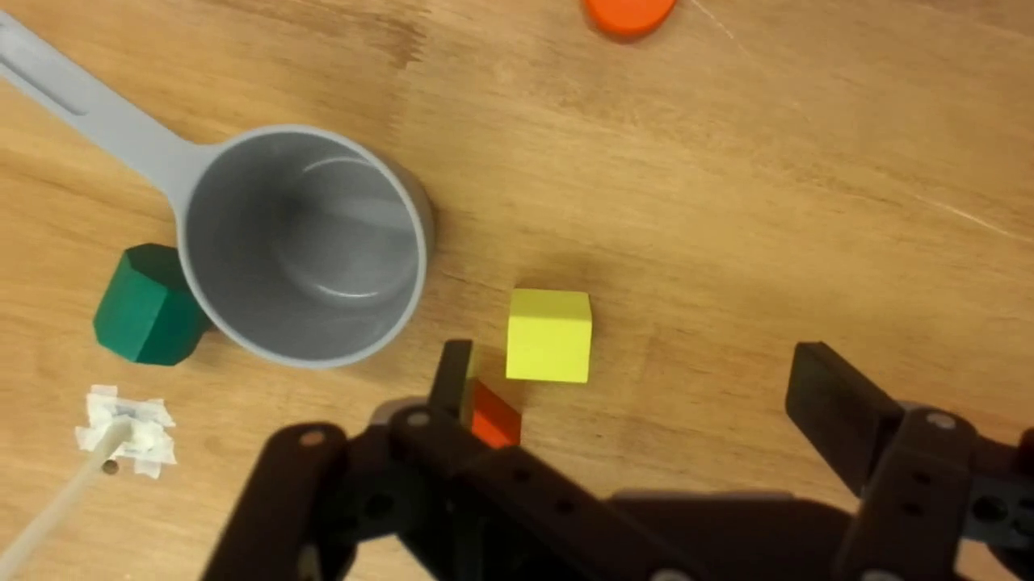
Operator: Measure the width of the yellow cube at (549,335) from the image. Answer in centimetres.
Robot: 3.5 centimetres.
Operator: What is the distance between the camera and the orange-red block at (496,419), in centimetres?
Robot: 25.8 centimetres.
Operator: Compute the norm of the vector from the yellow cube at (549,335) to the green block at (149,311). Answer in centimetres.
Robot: 15.9 centimetres.
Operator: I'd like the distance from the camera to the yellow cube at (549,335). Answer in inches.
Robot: 9.4 inches.
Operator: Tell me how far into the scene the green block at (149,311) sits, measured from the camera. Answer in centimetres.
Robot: 23.4 centimetres.
